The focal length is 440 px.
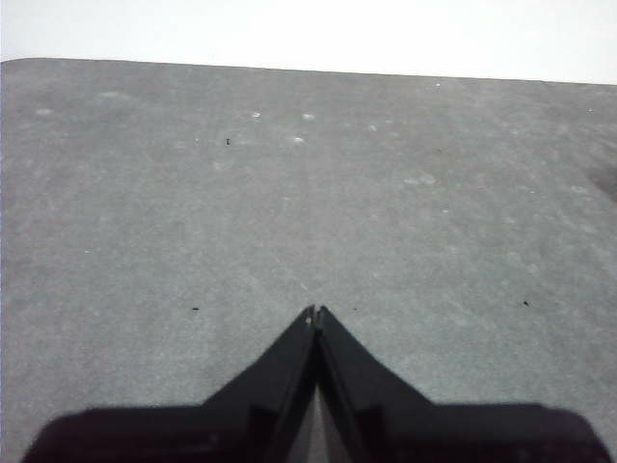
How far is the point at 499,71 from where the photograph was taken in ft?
2.472

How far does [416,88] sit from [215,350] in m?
0.567

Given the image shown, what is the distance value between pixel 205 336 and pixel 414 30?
62.7 centimetres

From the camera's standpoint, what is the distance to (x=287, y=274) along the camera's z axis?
310mm

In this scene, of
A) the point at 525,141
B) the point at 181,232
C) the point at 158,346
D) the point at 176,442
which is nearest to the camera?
the point at 176,442

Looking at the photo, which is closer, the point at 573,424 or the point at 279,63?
the point at 573,424

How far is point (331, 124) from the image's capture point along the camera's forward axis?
54.1 cm

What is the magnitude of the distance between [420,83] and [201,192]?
464 mm

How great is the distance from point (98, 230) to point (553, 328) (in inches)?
12.98

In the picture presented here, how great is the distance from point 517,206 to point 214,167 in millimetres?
290

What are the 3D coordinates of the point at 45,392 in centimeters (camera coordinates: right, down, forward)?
(-13.7, 8.1, 22.3)

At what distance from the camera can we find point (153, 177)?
1.336ft

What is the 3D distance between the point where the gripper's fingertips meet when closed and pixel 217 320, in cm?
15.3

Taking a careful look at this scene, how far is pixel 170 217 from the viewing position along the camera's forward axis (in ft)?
1.169

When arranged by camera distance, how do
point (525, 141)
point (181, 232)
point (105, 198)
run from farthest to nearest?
point (525, 141), point (105, 198), point (181, 232)

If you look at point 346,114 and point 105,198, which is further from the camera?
point 346,114

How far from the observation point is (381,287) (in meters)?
0.305

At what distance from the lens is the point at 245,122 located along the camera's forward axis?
527 mm

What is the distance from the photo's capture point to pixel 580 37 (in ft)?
2.391

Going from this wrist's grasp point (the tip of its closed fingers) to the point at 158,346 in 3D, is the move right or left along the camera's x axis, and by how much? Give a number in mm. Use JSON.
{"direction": "left", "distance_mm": 90}

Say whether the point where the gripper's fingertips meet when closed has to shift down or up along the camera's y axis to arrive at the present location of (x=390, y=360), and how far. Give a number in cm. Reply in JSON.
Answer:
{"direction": "down", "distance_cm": 4.8}

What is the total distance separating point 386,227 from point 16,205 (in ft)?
0.986

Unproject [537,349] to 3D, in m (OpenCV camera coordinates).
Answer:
(0.136, 0.072, 0.270)

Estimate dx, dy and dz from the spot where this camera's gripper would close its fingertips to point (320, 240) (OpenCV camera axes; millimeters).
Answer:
(4, -20, 212)

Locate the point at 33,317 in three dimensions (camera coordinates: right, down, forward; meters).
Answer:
(-0.169, 0.051, 0.263)

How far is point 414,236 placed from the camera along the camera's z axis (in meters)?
0.358
